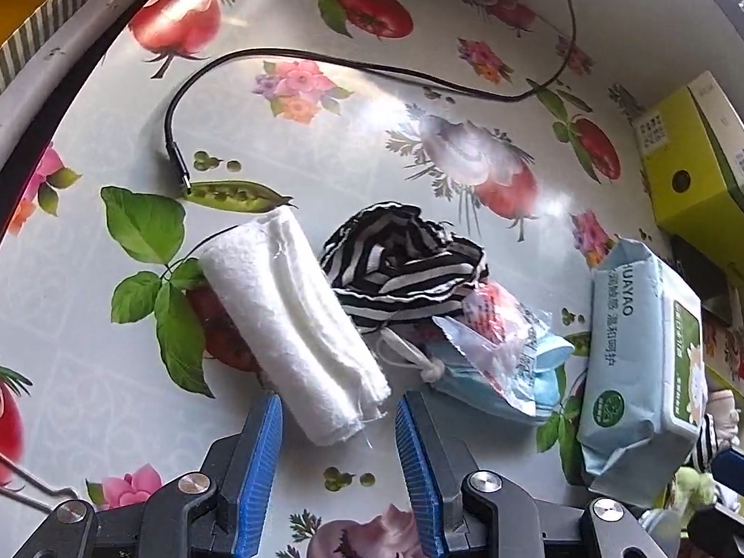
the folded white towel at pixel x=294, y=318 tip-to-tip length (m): 0.10
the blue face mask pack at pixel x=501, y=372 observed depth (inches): 7
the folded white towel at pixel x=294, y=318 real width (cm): 4
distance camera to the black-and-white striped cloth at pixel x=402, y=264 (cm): 19
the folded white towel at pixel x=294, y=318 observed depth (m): 0.17
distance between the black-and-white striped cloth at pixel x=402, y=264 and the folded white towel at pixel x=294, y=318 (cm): 6
